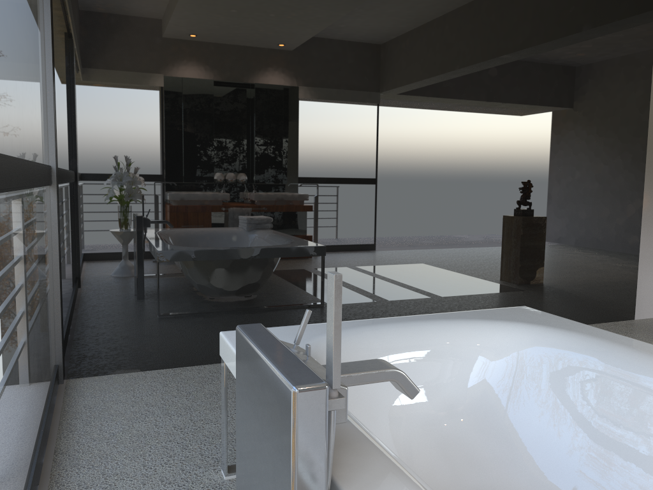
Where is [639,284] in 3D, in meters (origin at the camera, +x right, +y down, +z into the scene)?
(2.40, 0.35, 4.34)

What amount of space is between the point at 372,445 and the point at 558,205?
3289 millimetres

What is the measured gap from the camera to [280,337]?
1.90 meters

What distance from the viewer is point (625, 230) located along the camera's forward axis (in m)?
4.23

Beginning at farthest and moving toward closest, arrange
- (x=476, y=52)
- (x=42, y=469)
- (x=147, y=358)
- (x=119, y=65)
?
(x=476, y=52) > (x=147, y=358) > (x=119, y=65) > (x=42, y=469)

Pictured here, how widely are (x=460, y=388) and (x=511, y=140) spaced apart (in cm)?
221

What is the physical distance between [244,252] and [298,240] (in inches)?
12.8

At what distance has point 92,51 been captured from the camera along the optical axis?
2784 millimetres

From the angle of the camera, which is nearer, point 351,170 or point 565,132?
point 351,170

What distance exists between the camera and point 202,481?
6.35 ft

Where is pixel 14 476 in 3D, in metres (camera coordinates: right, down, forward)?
(-1.34, 1.02, 2.43)

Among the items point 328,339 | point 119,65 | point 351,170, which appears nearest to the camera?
point 328,339

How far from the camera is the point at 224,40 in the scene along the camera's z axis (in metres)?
3.01

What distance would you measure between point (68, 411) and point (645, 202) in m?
4.10

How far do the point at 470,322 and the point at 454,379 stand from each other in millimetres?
233

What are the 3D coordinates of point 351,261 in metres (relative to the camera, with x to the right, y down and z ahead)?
(0.15, 0.13, 3.42)

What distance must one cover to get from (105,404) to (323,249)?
4.70ft

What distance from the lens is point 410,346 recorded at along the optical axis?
204 cm

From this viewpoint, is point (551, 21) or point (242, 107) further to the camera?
point (551, 21)

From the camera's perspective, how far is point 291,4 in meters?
3.13

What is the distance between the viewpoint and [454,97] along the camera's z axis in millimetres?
3570

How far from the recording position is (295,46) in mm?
3160

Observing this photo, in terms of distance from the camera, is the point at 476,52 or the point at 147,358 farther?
the point at 476,52
